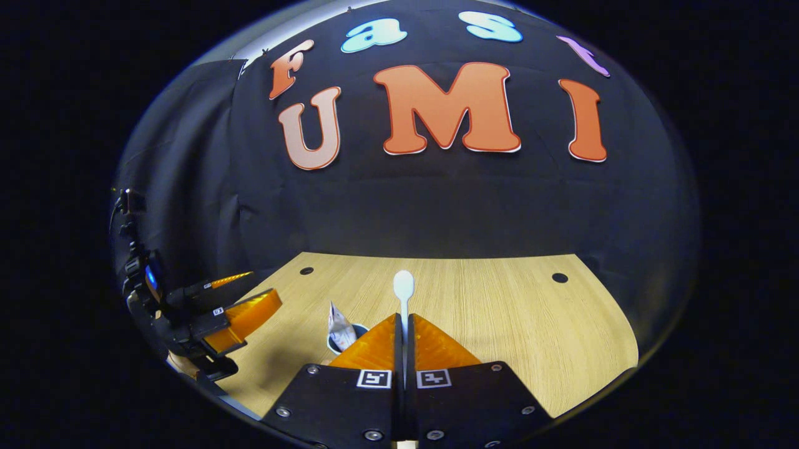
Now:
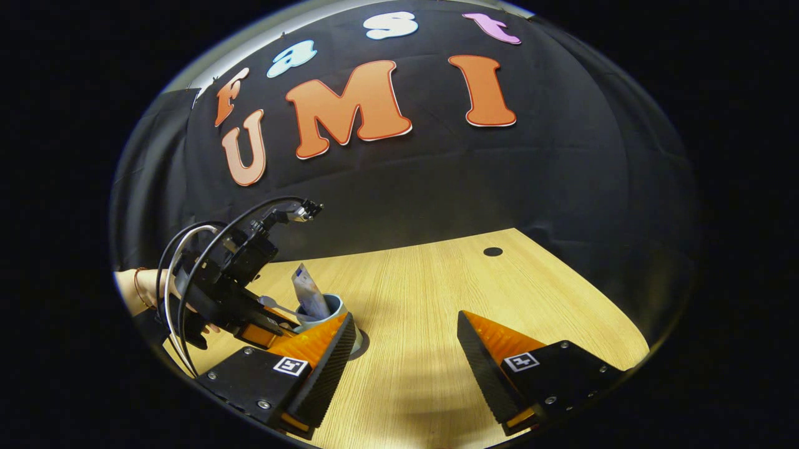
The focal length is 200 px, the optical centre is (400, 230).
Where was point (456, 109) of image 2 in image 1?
[562, 136]
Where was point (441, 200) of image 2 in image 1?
[526, 221]
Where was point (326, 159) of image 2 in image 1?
[419, 160]
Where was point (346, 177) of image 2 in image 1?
[440, 182]
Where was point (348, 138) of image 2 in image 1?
[451, 142]
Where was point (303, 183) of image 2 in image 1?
[384, 180]
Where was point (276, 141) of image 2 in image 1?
[355, 127]
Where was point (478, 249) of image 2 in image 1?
[547, 273]
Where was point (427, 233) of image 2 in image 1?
[504, 249]
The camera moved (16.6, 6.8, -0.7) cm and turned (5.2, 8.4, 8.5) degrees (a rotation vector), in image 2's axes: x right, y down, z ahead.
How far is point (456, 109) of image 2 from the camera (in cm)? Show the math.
Match in image 1: (562, 136)
Lens distortion: too large to triangulate
Depth: about 42.1 cm
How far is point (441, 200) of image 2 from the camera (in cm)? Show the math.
Match in image 1: (526, 221)
Lens distortion: too large to triangulate
Depth: about 55.1 cm
